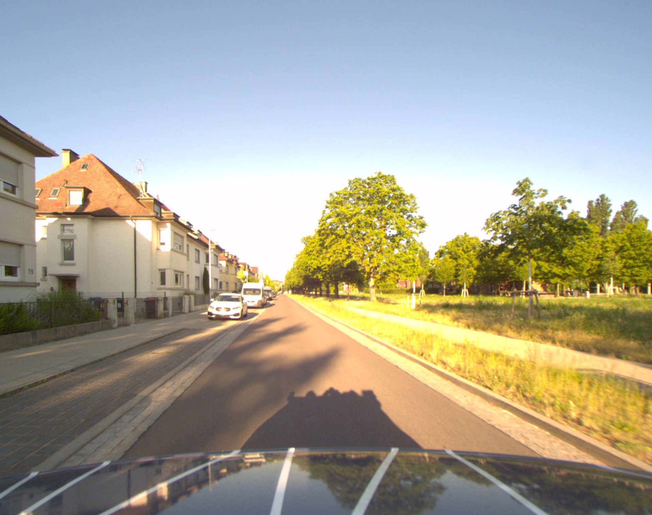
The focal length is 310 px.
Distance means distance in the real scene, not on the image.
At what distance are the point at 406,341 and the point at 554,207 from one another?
23.3ft

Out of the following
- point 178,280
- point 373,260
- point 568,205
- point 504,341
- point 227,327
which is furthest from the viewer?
point 373,260

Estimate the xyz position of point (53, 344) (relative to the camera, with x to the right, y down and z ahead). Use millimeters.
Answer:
(-7827, 2441, 7718)

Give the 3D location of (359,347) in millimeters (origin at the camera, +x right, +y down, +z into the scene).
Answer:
(943, 2698, 9049)

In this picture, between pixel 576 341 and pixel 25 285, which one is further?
pixel 25 285

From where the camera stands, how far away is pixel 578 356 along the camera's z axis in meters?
7.47

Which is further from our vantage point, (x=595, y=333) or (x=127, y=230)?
(x=127, y=230)

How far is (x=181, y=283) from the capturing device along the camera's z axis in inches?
995

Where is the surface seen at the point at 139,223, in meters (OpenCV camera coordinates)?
(-13.57, -2.43, 21.26)

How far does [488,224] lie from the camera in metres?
13.0

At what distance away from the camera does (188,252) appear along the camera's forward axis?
3034 cm

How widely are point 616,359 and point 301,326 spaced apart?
395 inches

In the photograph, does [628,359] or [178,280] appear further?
[178,280]

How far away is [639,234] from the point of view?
43.1m

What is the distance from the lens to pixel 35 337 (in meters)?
7.15

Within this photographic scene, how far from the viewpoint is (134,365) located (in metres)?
6.30

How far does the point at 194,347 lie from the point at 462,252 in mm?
56254

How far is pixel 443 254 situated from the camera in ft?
211

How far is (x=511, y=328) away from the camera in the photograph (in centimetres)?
1046

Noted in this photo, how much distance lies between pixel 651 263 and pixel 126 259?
55893 millimetres

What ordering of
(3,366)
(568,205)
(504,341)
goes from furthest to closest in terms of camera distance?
(568,205), (504,341), (3,366)

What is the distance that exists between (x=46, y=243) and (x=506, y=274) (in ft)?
218

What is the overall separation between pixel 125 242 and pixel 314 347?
747 inches
